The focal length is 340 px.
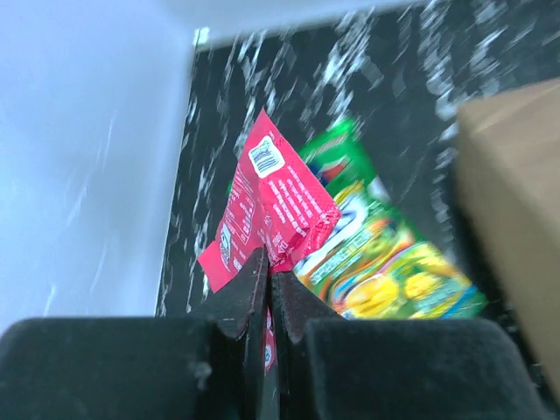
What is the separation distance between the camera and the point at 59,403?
2.9 cm

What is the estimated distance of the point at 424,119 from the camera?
0.42 meters

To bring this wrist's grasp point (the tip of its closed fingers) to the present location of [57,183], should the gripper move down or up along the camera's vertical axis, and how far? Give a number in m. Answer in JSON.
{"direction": "up", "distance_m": 0.052}

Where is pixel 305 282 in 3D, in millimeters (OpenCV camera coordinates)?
(32, 70, 343)

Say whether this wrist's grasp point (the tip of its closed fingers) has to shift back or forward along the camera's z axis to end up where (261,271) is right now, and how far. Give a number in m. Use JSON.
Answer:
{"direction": "back", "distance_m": 0.037}

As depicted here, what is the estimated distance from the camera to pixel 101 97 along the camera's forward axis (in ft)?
1.46

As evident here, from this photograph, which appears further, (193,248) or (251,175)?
(193,248)

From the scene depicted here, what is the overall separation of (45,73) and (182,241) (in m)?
0.27

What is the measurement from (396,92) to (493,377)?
0.47 metres

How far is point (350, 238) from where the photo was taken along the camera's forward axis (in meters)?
0.33

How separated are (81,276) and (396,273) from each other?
36.8 cm

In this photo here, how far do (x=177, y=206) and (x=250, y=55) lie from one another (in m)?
0.27

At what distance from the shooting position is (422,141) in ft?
1.37

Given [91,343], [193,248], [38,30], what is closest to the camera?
[91,343]

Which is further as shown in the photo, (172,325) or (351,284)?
(351,284)

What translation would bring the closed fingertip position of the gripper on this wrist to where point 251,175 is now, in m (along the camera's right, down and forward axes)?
(-0.008, -0.035, 0.003)

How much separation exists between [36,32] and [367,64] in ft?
1.31

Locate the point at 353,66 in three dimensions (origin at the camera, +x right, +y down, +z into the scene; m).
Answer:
(0.111, -0.204, 0.479)

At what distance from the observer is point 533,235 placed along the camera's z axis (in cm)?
22.5

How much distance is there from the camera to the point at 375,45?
1.556 ft

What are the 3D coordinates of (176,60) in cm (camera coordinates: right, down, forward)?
(-16.7, -25.9, 58.4)

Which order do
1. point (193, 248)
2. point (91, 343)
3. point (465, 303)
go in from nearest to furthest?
1. point (91, 343)
2. point (465, 303)
3. point (193, 248)

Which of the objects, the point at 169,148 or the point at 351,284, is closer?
the point at 351,284

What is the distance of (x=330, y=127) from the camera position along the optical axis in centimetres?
46.8

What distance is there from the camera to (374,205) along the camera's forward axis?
32.8 centimetres

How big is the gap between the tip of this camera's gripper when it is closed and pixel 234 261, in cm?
2.9

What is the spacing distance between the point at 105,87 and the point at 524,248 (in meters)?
0.49
